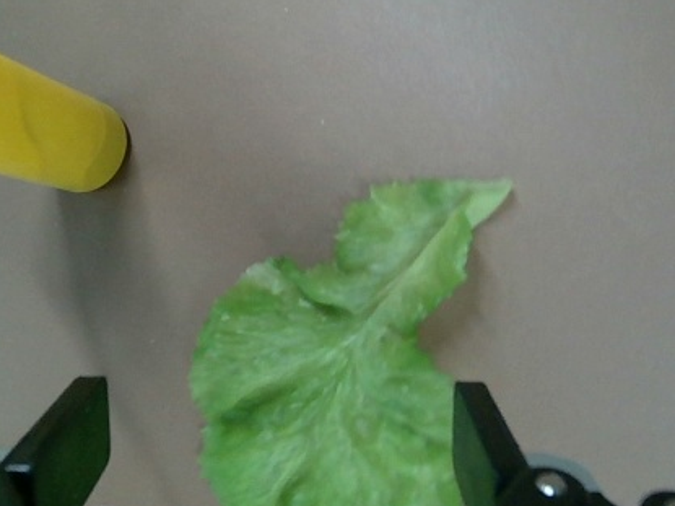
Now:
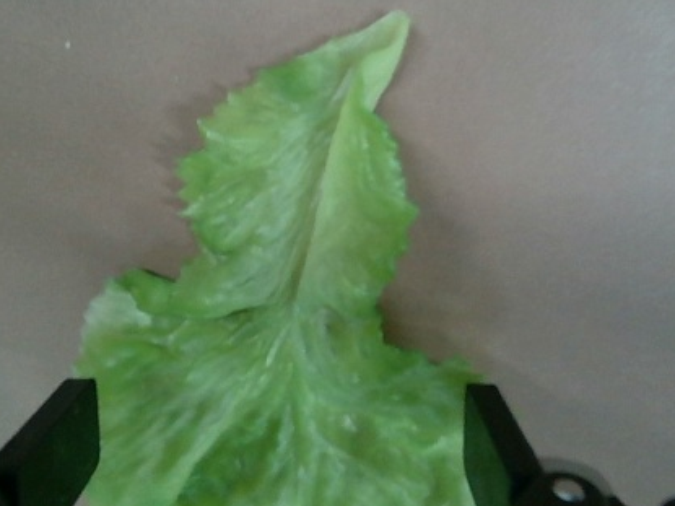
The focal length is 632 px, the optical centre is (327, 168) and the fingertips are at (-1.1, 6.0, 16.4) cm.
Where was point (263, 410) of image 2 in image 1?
[315, 380]
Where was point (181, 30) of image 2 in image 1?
[386, 139]
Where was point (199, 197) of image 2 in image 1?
[347, 230]
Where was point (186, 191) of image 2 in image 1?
[343, 223]
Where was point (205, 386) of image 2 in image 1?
[292, 340]
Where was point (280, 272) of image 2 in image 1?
[370, 296]
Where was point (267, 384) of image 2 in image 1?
[327, 362]
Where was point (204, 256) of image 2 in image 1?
[332, 266]
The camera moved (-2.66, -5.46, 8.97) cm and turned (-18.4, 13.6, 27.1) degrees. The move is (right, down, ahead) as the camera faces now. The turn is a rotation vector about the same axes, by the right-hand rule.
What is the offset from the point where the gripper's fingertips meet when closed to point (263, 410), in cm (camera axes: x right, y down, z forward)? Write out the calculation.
In image 1: (315, 380)
Lens distortion: small
With the camera's turn undone = (315, 380) rotated by (18.4, -13.6, -27.1) degrees = (220, 195)
Shift in y = 195 − 410 = -215 px
Pixels from centre = 195 − 168 = 27 px
Depth = (focal length × move down − pixels from centre × move ahead) / shift = (632 × (-5.46) − 27 × 8.97) / (-215) = (-3450.72 − 242.19) / (-215) = -3692.91 / (-215) = 17.2 cm
Right of the camera = (x − centre x) × depth / focal length = (263 − 327) × 17.2 / 632 = -1.7 cm
Down from the camera = (y − centre y) × depth / focal length = (410 − 168) × 17.2 / 632 = 6.6 cm
Offset = (right, down, depth) − fingertips = (-1.7, 6.6, 17.2) − (-1.1, 6.0, 16.4) = (-0.6, 0.6, 0.8) cm
Between the fingers? maybe
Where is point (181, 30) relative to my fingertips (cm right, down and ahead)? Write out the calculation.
In image 1: (386, 139)
Lens distortion: small
With the camera's turn undone = (386, 139) rotated by (18.4, -13.6, -27.1) degrees = (166, -59)
Shift in y = -59 − 30 = -89 px
Pixels from centre = -59 − 168 = -227 px
Depth = (focal length × move down − pixels from centre × move ahead) / shift = (632 × (-5.46) − (-227) × 8.97) / (-89) = (-3450.72 − (-2036.19)) / (-89) = -1414.53 / (-89) = 15.9 cm
Right of the camera = (x − centre x) × depth / focal length = (181 − 327) × 15.9 / 632 = -3.7 cm
Down from the camera = (y − centre y) × depth / focal length = (30 − 168) × 15.9 / 632 = -3.5 cm
Offset = (right, down, depth) − fingertips = (-3.7, -3.5, 15.9) − (-1.1, 6.0, 16.4) = (-2.6, -9.5, -0.5) cm
Between the fingers? no
